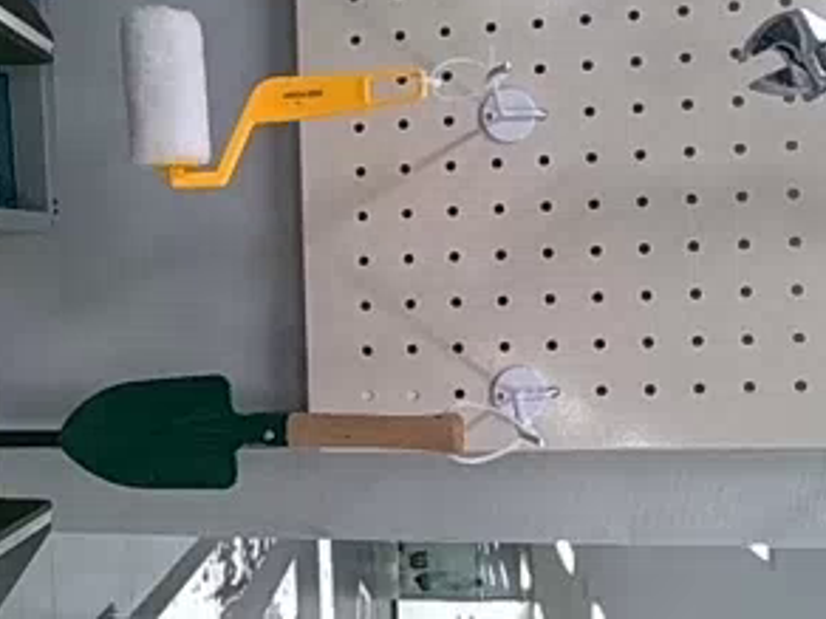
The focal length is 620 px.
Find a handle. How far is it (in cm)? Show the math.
Pixel: (431, 433)
Opposite edges: (287, 433), (462, 433)
Size in pixels = 462 - 287 = 175 px
True size ≈ 9.0 cm
Distance = focal length · true size / size in pixels = 620 · 9.0 / 175 = 31.9 cm
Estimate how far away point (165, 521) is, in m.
0.44
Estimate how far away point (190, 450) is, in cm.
32.3
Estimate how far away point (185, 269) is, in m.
0.45
